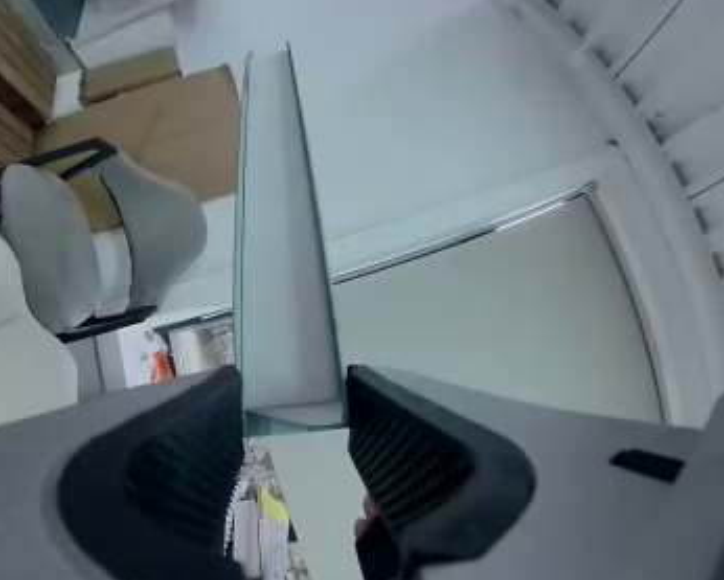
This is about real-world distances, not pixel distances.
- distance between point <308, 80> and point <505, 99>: 90cm
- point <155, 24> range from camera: 89cm
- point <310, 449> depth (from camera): 114cm
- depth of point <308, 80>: 112cm
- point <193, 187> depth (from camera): 97cm
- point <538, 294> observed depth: 115cm
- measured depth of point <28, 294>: 45cm
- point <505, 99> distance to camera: 126cm
